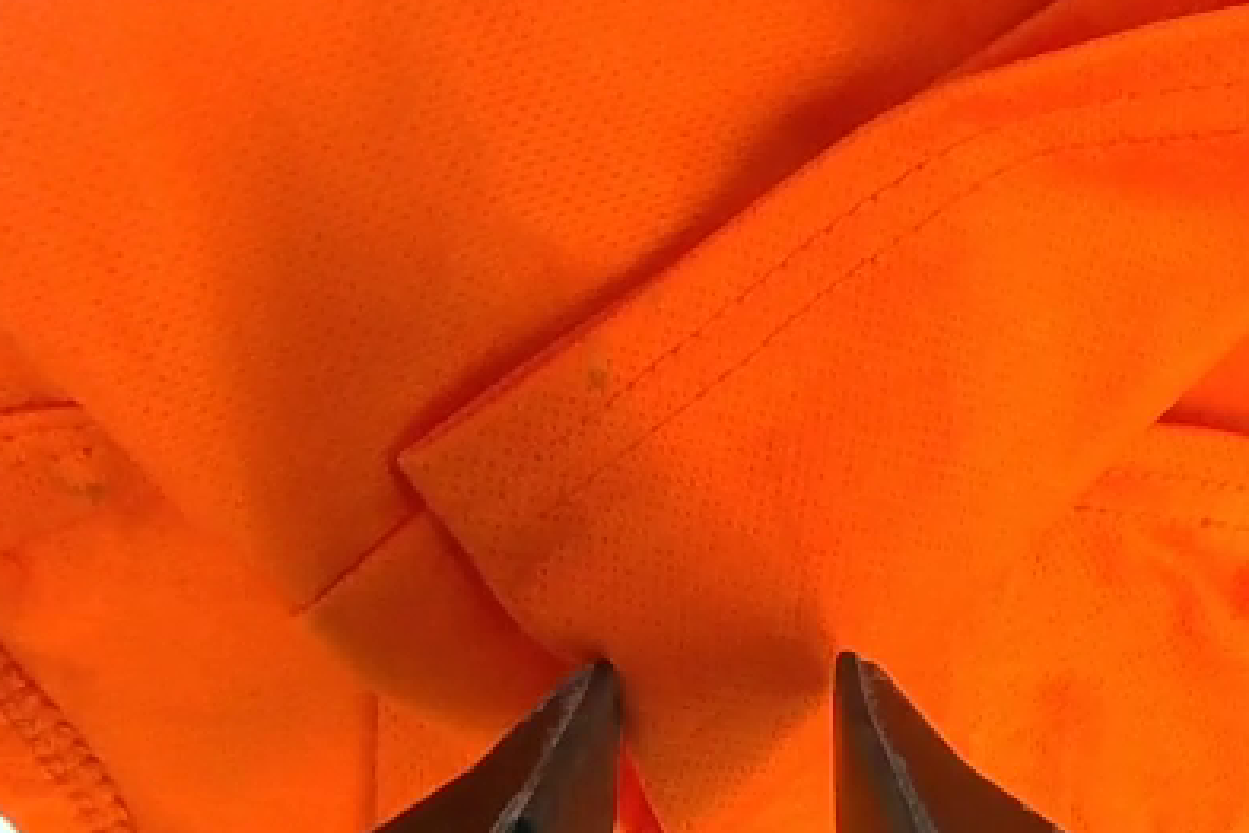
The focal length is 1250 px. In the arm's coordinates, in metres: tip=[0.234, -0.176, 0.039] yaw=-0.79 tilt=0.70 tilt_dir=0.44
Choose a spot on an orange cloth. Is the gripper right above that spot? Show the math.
Orange cloth: at (970, 252)
Going straight down, the gripper lands at: (709, 684)
Gap right in the picture ≈ 0.032 m
Gap up in the picture ≈ 0.052 m
Picture right, in the arm's axes = (cos(yaw), sin(yaw)) = (cos(-0.79), sin(-0.79)) = (0.704, -0.710)
Picture up, in the arm's axes = (-sin(yaw), cos(yaw)) = (0.710, 0.704)
Move = gap right * picture right + gap up * picture up = 0.032 * (0.704, -0.710) + 0.052 * (0.710, 0.704) = (0.059, 0.014) m
Target = tip + move = (0.234, -0.176) + (0.059, 0.014) = (0.293, -0.162) m
Distance to move = sqrt(0.059^2 + 0.014^2) = 0.061 m
Lined up (within 0.02 m)? 0.061 >= 0.02, so no
